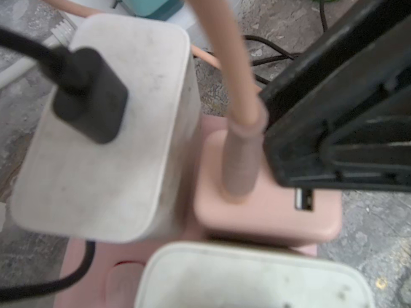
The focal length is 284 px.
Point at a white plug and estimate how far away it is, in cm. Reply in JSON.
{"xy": [253, 292], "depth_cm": 5.5}
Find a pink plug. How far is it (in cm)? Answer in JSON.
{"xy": [266, 209], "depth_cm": 7.4}
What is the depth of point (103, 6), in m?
0.148
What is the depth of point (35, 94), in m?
0.160
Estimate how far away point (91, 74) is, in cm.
5.7
